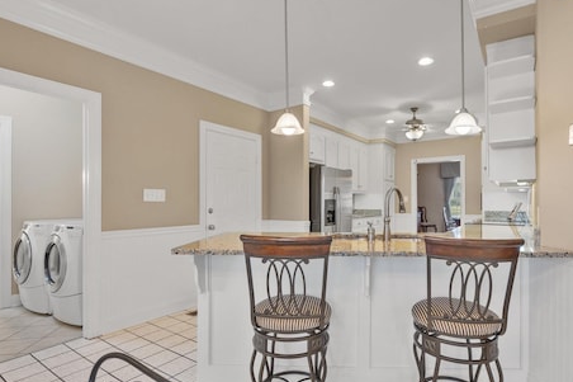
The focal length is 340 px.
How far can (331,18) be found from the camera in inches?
113

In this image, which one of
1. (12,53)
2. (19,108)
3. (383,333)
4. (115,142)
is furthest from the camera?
(19,108)

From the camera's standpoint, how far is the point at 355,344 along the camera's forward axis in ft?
6.70

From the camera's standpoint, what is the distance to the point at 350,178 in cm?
598

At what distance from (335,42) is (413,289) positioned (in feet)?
7.90

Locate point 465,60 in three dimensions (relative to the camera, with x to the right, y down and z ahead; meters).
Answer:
(1.89, -1.36, 3.44)

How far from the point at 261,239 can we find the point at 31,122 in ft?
13.2

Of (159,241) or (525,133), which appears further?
(159,241)

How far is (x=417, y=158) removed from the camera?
686 centimetres

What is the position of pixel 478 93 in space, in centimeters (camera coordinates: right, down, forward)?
(261, -132, 443)

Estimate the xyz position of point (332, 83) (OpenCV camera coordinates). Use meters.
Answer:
(0.60, -1.35, 4.33)

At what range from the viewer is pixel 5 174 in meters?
4.13

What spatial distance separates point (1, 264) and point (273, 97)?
145 inches

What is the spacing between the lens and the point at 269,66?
155 inches

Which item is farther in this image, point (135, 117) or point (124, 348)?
point (135, 117)

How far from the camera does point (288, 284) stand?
2.13 meters

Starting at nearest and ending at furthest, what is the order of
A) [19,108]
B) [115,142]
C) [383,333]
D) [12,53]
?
[383,333] → [12,53] → [115,142] → [19,108]

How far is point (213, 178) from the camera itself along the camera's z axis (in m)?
4.18

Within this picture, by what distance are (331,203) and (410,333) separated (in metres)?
3.42

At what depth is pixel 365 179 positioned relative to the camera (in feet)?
21.4

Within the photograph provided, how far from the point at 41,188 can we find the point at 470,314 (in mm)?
4751

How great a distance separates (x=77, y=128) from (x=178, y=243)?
2147mm

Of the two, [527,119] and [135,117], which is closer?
[527,119]
